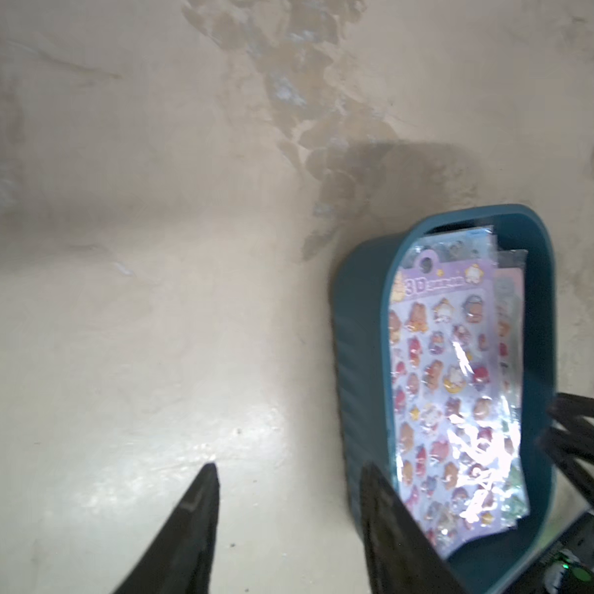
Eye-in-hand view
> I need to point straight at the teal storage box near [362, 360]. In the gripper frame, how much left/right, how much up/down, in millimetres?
Right 42 mm, down 37 mm.
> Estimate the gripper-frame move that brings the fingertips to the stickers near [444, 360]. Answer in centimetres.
Right 10.4 cm, down 5.6 cm, forward 11.9 cm.
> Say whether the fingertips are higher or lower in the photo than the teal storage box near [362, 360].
Lower.
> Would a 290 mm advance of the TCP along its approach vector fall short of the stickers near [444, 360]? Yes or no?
No.
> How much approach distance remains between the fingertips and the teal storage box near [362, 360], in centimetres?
9.6 cm.
